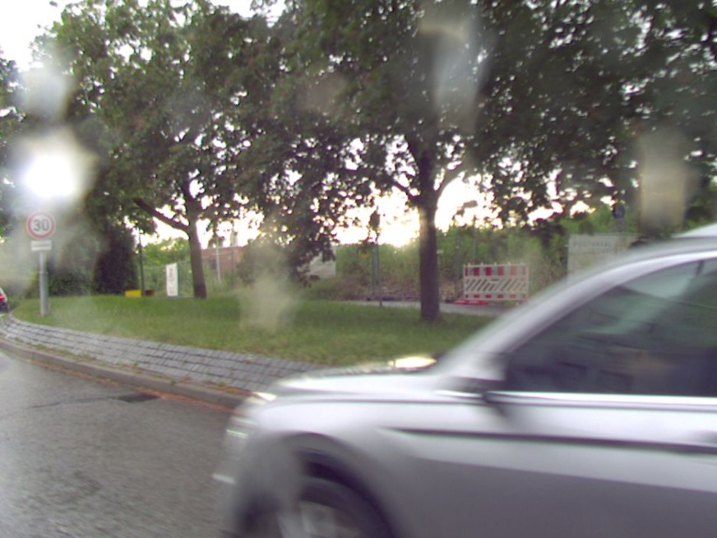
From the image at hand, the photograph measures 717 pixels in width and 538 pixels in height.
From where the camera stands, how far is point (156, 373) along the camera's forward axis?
9945 millimetres

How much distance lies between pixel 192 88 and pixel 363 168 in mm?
3880

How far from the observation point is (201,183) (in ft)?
48.7

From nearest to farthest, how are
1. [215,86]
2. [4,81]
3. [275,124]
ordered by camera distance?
1. [275,124]
2. [215,86]
3. [4,81]

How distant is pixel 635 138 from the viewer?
7491 mm

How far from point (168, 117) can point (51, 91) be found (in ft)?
18.2

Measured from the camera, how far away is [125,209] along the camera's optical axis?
896 inches

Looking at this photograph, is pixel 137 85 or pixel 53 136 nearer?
pixel 137 85

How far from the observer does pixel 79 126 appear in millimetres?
20612

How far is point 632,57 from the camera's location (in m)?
7.89

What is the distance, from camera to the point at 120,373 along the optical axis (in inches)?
417

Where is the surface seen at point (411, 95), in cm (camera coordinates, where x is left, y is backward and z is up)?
(-63, -973, 201)

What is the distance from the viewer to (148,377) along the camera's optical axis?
395 inches

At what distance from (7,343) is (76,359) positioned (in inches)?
207

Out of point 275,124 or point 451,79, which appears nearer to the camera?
point 451,79

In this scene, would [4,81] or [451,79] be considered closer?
[451,79]

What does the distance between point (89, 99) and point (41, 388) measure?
447 inches

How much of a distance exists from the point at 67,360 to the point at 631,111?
880 centimetres

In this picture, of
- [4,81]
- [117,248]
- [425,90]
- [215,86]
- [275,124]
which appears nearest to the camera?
[425,90]

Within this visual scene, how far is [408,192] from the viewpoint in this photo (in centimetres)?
1691

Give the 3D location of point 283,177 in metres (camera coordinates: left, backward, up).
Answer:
(1.27, -13.78, 1.51)

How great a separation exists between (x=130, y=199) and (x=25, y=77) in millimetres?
4192

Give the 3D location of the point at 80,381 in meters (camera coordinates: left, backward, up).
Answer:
(3.78, -11.13, -1.47)
